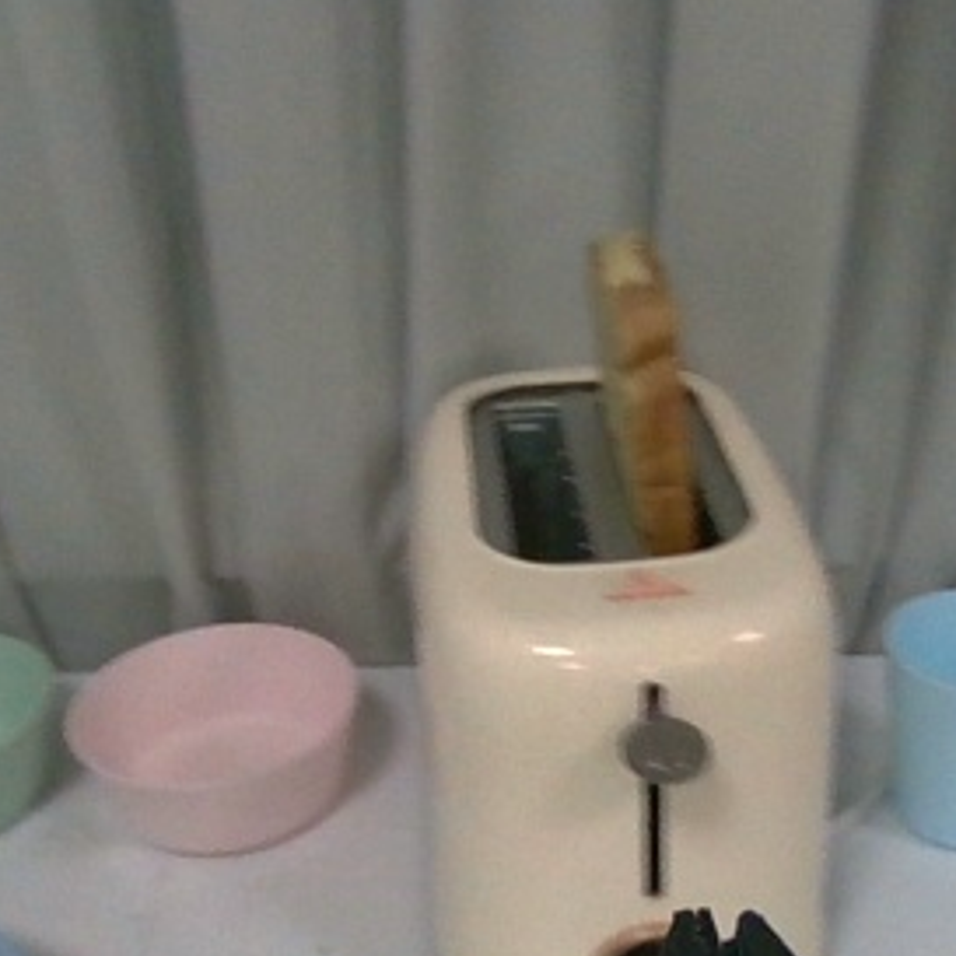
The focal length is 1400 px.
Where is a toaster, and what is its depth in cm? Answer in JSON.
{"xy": [628, 705], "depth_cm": 39.9}
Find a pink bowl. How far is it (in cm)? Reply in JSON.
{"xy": [215, 730], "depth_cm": 62.5}
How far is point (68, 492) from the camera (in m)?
0.615
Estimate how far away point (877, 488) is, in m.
0.611
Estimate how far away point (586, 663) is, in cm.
39.7
